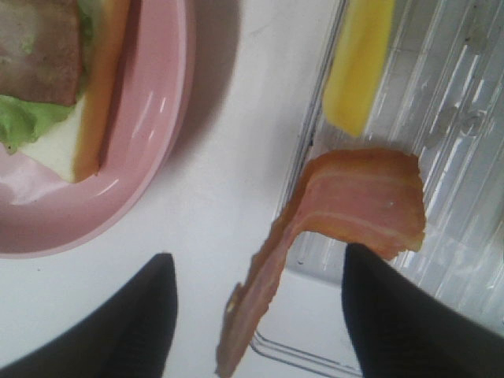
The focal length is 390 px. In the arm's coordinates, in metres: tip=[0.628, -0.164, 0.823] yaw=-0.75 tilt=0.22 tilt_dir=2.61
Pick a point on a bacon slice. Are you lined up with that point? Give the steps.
Bacon slice: at (359, 196)
Spot straight below the gripper: (252, 277)
Gap right in the picture ≈ 0.035 m
Gap up in the picture ≈ -0.001 m
Picture right, in the arm's axes = (cos(yaw), sin(yaw)) = (cos(-0.75), sin(-0.75)) = (0.732, -0.682)
Picture up, in the arm's axes = (-sin(yaw), cos(yaw)) = (0.682, 0.732)
Move = gap right × picture right + gap up × picture up = 0.035 × (0.732, -0.682) + (-0.001) × (0.682, 0.732) = (0.025, -0.025) m
New position = tip + move = (0.628, -0.164) + (0.025, -0.025) = (0.653, -0.189) m
Length of the move = √(0.025² + (-0.025)²) = 0.035 m
Lined up (within 0.02 m)? 0.035 ≥ 0.02, so no
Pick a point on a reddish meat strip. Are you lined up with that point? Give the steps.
Reddish meat strip: at (41, 66)
Spot straight below the gripper: (252, 277)
Gap right in the picture ≈ -0.092 m
Gap up in the picture ≈ 0.053 m
Picture right, in the arm's axes = (cos(yaw), sin(yaw)) = (cos(-0.75), sin(-0.75)) = (0.732, -0.682)
Picture up, in the arm's axes = (-sin(yaw), cos(yaw)) = (0.682, 0.732)
Move = gap right × picture right + gap up × picture up = -0.092 × (0.732, -0.682) + 0.053 × (0.682, 0.732) = (-0.031, 0.102) m
New position = tip + move = (0.628, -0.164) + (-0.031, 0.102) = (0.597, -0.062) m
Length of the move = √((-0.031)² + 0.102²) = 0.107 m
Lined up (within 0.02 m)? 0.107 ≥ 0.02, so no
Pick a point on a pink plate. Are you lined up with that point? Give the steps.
Pink plate: at (50, 216)
Spot straight below the gripper: (252, 277)
Gap right in the picture ≈ -0.114 m
Gap up in the picture ≈ -0.023 m, after correcting for the viewing angle (in raw pixels, the point is above the landing spot)
Picture right, in the arm's axes = (cos(yaw), sin(yaw)) = (cos(-0.75), sin(-0.75)) = (0.732, -0.682)
Picture up, in the arm's axes = (-sin(yaw), cos(yaw)) = (0.682, 0.732)
Move = gap right × picture right + gap up × picture up = -0.114 × (0.732, -0.682) + (-0.023) × (0.682, 0.732) = (-0.099, 0.061) m
New position = tip + move = (0.628, -0.164) + (-0.099, 0.061) = (0.529, -0.103) m
Length of the move = √((-0.099)² + 0.061²) = 0.116 m
Lined up (within 0.02 m)? 0.116 ≥ 0.02, so no
